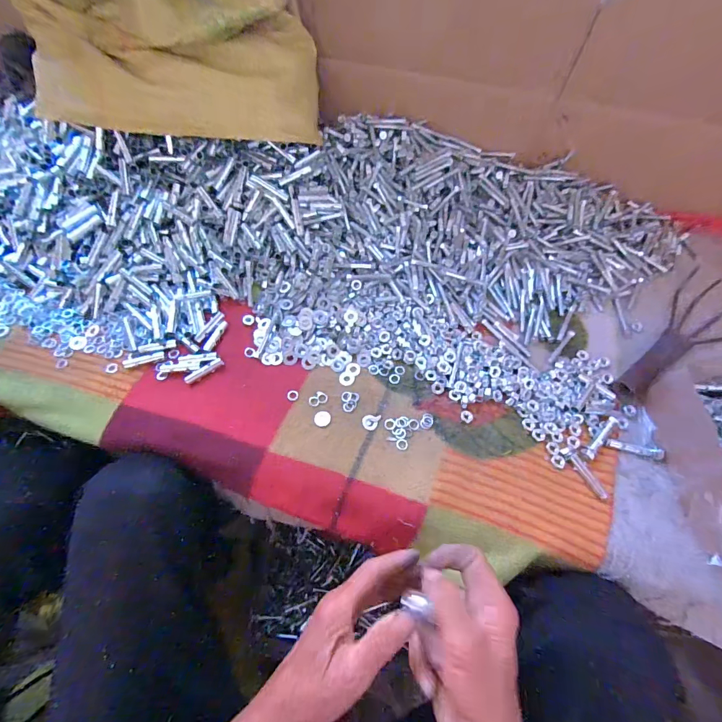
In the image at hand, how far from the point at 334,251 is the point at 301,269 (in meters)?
0.05

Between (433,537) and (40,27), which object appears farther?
(40,27)

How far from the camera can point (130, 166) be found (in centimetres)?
46.9

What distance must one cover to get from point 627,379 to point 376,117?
1.539 ft

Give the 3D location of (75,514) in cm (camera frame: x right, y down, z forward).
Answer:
(-27.6, 14.9, 37.2)

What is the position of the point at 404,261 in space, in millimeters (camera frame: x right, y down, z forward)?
(55, -125, 482)

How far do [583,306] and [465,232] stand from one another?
0.18 metres

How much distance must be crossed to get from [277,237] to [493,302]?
0.29 meters

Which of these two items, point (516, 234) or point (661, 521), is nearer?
point (661, 521)

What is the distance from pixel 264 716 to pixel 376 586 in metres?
0.11

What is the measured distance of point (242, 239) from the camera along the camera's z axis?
1.608 feet

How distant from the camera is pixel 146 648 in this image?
0.38m

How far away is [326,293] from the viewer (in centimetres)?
46.7

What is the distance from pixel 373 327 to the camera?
46.0cm

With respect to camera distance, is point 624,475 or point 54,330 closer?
point 624,475

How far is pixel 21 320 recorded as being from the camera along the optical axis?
18.60 inches

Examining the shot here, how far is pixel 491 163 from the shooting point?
546 millimetres

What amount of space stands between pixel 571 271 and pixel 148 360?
533 millimetres

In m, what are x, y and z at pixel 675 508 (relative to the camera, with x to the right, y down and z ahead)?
(0.307, 0.144, 0.374)

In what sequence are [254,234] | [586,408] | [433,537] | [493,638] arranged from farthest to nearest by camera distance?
[254,234]
[586,408]
[433,537]
[493,638]

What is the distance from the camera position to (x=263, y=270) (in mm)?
491

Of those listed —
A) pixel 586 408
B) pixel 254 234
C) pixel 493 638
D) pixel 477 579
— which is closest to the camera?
pixel 493 638

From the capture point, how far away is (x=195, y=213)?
48.8cm
